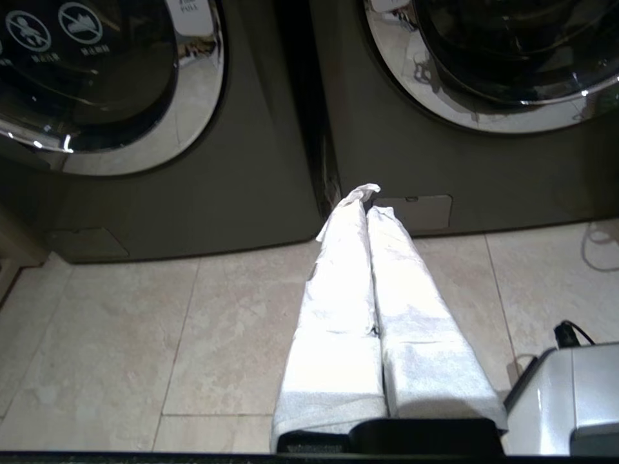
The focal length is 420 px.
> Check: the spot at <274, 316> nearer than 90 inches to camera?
Yes.
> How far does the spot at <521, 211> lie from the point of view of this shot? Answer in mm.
883 millimetres.
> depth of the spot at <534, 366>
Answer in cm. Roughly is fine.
54 centimetres.
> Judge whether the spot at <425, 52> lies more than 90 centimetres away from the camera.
No.
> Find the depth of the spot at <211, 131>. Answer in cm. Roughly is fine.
73 centimetres.
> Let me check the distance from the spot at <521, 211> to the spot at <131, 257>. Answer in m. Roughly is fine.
0.90 metres.
